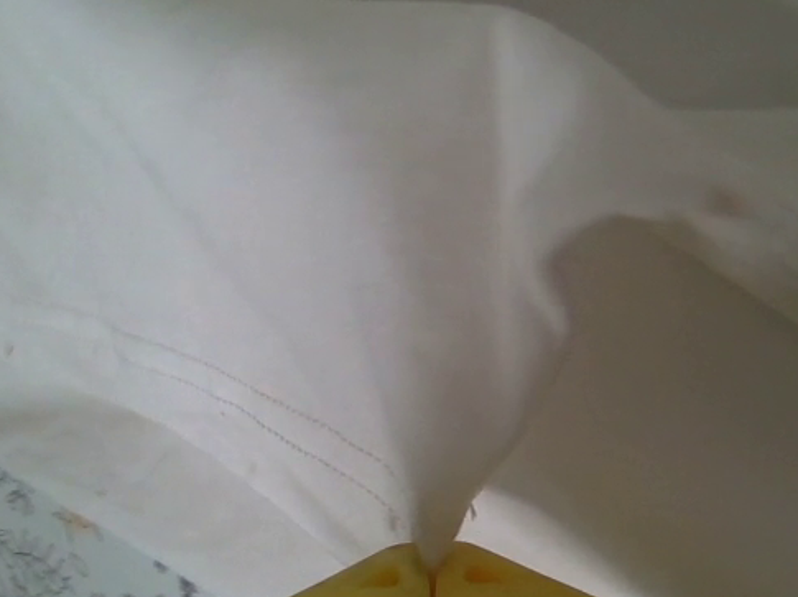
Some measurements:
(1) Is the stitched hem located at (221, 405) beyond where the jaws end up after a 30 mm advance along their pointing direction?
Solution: Yes
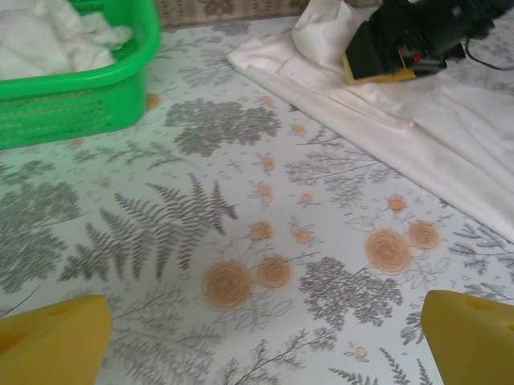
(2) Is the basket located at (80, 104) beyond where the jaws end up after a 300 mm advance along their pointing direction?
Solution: No
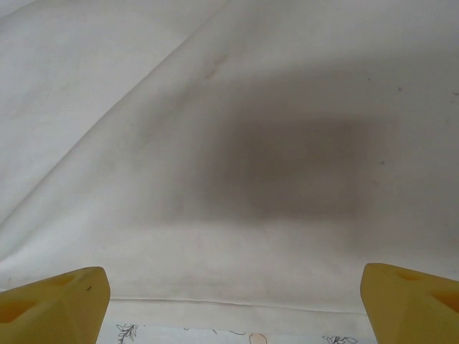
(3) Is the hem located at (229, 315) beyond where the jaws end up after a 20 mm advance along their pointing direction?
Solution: Yes
